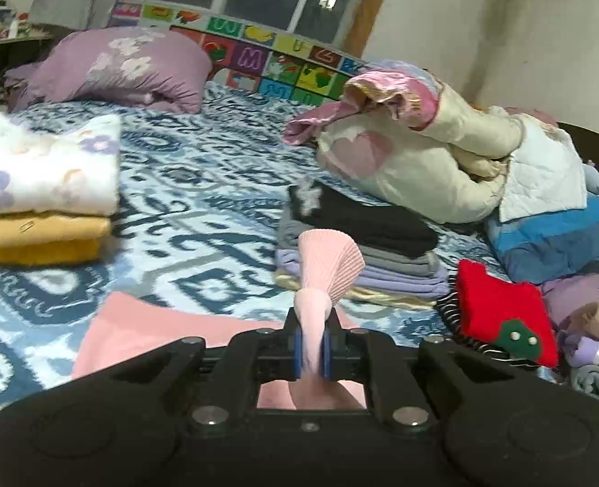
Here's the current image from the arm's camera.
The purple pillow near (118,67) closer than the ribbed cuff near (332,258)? No.
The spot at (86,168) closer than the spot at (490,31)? Yes.
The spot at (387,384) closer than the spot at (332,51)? Yes.
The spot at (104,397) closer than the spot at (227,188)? Yes.
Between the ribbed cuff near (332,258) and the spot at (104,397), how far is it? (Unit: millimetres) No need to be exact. Around 124 mm.
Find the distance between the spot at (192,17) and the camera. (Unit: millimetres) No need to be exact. Around 1292 mm.
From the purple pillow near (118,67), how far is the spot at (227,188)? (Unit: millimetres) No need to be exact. Around 667 mm.
